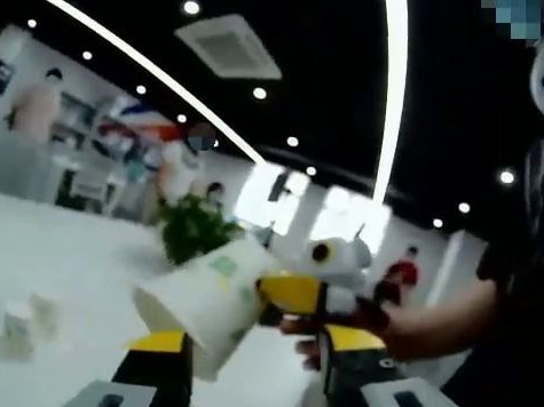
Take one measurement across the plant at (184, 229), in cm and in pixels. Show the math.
True size ≈ 23.8 cm
Edge pixels: (163, 239), (220, 213)
Size in pixels = √((220 - 163)² + (239 - 213)²) = 63 px
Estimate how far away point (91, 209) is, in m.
2.550
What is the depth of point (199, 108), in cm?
406.6
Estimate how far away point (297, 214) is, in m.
5.685
